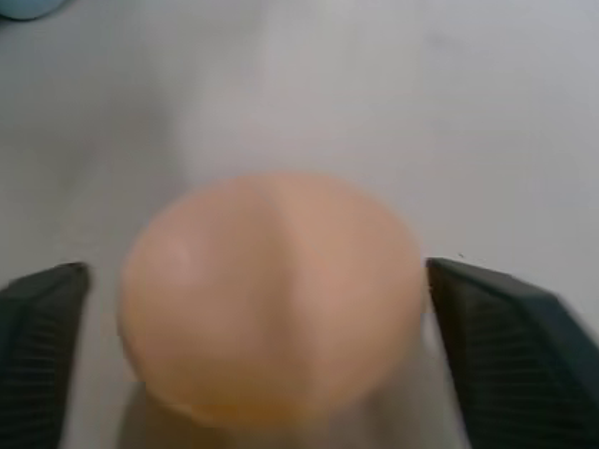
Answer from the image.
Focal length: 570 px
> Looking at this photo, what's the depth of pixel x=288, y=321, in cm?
8.3 centimetres from the camera.
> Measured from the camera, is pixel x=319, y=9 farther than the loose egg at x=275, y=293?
yes
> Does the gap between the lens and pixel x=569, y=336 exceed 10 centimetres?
no
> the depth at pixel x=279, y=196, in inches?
Roughly 3.9 inches from the viewpoint.
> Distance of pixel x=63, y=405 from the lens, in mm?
Estimated at 75 millimetres.
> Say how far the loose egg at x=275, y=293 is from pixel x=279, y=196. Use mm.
~20 millimetres
